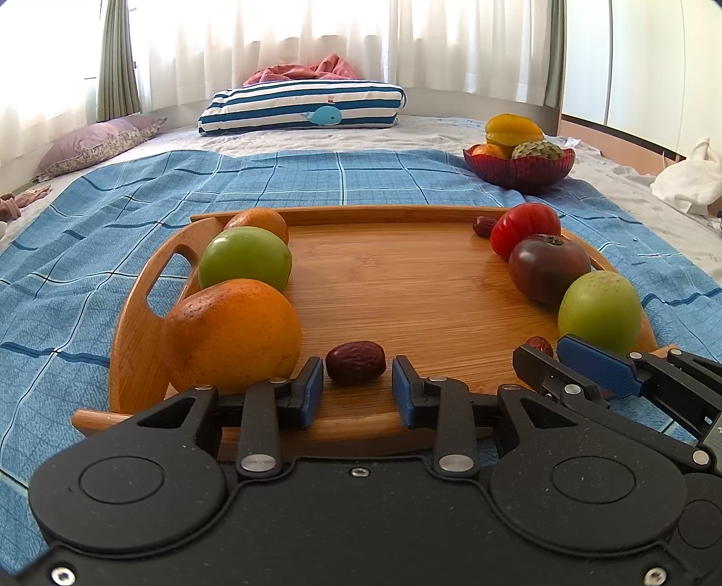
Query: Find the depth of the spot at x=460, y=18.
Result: 48.5 inches
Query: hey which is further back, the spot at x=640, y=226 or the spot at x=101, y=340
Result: the spot at x=640, y=226
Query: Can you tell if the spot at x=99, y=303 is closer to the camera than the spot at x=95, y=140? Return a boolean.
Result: true
